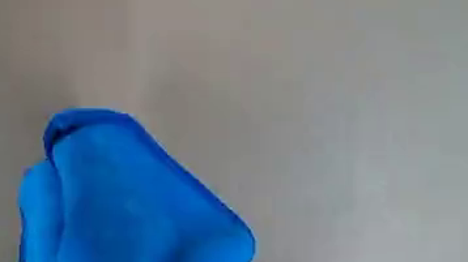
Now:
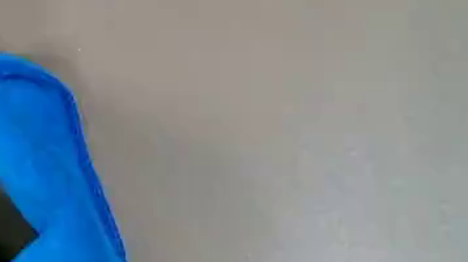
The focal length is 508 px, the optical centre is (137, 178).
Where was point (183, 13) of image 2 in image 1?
[220, 19]
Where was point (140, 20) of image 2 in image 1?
[190, 28]
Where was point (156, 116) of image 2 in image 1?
[208, 96]
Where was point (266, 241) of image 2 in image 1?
[297, 178]
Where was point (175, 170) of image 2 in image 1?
[227, 133]
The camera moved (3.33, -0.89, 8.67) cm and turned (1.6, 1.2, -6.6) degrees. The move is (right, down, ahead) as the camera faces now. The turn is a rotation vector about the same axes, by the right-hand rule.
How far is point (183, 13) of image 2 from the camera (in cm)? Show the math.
In image 1: (220, 19)
Lens distortion: small
Without the rotation = (220, 19) rotated by (-1.6, -1.2, 6.6) degrees = (225, 45)
Parallax in x = 225 − 183 = 42 px
Pixels from centre = 225 − 137 = 88 px
Depth = (focal length × move right − pixels from centre × move ahead) ÷ parallax = (508 × 3.33 − 88 × 8.67) ÷ 42 = (1691.64 − 762.96) ÷ 42 = 928.68 ÷ 42 = 22.1 cm
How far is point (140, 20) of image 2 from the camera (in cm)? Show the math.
In image 1: (190, 28)
Lens distortion: small
Without the rotation = (190, 28) rotated by (-1.6, -1.2, 6.6) degrees = (195, 50)
Parallax in x = 195 − 140 = 55 px
Pixels from centre = 195 − 137 = 58 px
Depth = (focal length × move right − pixels from centre × move ahead) ÷ parallax = (508 × 3.33 − 58 × 8.67) ÷ 55 = (1691.64 − 502.86) ÷ 55 = 1188.78 ÷ 55 = 21.6 cm
